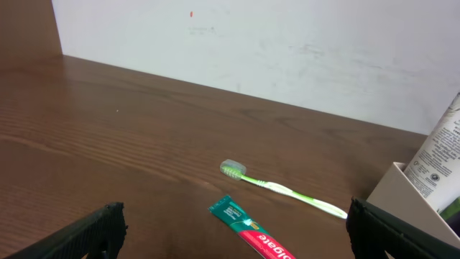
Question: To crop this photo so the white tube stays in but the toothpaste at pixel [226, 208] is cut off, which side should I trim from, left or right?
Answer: left

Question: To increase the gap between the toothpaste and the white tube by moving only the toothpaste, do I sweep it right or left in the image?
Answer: left

